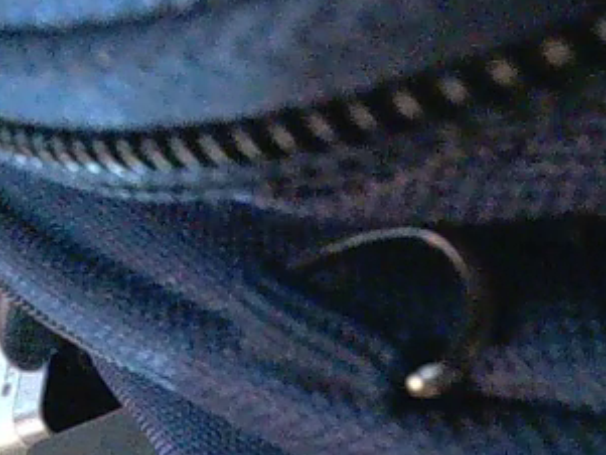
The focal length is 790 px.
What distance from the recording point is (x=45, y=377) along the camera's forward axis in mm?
166

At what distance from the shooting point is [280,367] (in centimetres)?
6.1

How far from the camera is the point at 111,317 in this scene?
6.9 cm

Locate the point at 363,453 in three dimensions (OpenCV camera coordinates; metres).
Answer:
(0.004, 0.017, 0.057)

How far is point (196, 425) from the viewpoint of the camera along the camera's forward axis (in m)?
0.07

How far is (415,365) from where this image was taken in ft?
0.18

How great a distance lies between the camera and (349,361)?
2.30 inches

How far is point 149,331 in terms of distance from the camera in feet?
0.22

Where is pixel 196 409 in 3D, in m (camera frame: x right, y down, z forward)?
(-0.010, 0.016, 0.070)

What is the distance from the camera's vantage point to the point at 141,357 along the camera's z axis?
0.07 meters

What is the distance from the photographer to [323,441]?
5.9 cm
